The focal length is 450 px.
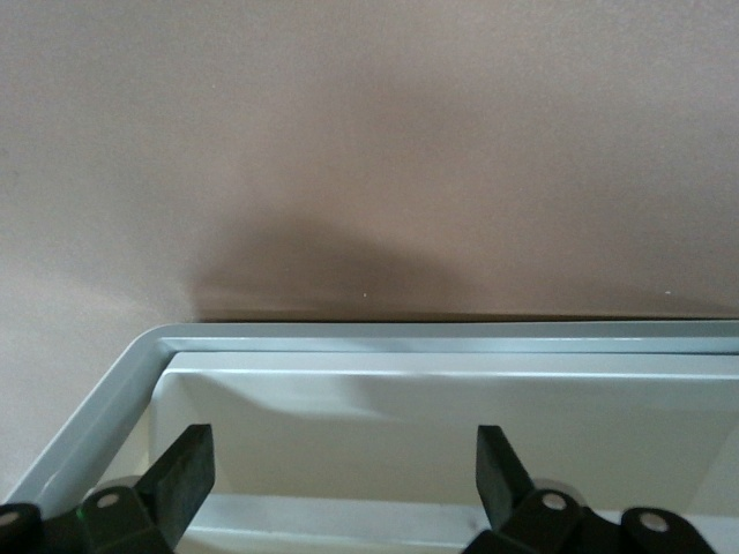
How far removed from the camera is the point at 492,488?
129mm

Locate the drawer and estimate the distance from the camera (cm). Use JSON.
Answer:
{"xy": [452, 440], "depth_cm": 20.4}

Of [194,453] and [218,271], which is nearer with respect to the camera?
[194,453]

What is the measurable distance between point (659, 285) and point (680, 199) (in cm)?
3.7

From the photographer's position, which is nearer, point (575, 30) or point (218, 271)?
point (575, 30)

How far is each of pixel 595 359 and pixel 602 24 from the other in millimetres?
118

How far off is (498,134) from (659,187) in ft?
0.197

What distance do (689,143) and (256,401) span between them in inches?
7.64

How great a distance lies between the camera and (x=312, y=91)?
153 mm

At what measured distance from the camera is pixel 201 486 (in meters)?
0.141

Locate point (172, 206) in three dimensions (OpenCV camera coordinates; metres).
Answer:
(-0.084, -0.032, 0.187)

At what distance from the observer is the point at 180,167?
0.177 meters

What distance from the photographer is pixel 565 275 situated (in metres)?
0.180

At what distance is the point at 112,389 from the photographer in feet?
0.591

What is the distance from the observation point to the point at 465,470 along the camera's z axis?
21.7cm

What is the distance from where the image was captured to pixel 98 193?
0.189 meters

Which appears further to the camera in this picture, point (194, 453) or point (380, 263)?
point (380, 263)

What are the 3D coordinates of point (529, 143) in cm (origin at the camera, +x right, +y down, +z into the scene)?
(5.4, -4.8, 15.3)
